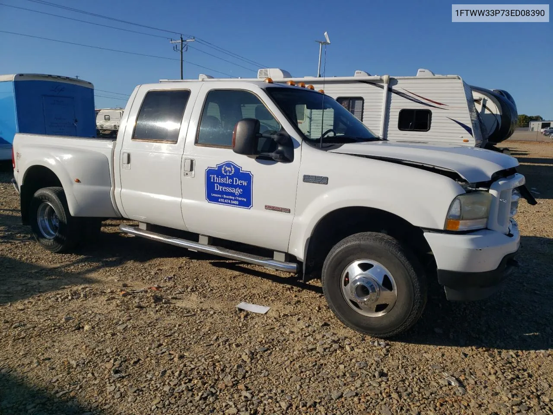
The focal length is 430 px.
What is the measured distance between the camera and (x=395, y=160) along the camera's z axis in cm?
338

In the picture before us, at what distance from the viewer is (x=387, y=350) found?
3.32m

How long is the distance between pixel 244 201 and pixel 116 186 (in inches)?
71.8

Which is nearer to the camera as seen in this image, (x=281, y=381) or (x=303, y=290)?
(x=281, y=381)

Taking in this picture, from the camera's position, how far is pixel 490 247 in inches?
121

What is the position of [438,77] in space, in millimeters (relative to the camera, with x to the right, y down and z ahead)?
(4058, -3247, 10750)

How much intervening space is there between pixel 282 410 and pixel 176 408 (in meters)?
0.64

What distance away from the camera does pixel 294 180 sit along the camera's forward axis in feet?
12.2

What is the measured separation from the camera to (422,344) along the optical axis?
11.3 ft

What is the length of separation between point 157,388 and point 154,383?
58 millimetres

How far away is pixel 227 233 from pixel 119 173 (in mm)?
1605

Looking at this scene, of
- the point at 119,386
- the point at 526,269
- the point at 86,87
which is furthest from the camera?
the point at 86,87

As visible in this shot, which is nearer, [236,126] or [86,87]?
[236,126]

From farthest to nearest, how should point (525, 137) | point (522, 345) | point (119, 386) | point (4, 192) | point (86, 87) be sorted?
point (525, 137) > point (86, 87) > point (4, 192) > point (522, 345) > point (119, 386)

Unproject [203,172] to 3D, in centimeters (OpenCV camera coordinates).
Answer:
(-72, -35, 425)

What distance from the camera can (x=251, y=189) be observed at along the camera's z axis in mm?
3965

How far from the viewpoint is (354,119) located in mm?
4820

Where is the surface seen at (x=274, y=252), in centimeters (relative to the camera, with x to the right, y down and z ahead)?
(-2, 42, 406)

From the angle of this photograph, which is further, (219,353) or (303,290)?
(303,290)

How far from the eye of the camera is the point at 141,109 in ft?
16.1

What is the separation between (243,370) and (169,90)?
3.17 m

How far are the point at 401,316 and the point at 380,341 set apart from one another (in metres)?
0.33

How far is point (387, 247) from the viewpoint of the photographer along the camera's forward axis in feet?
10.7
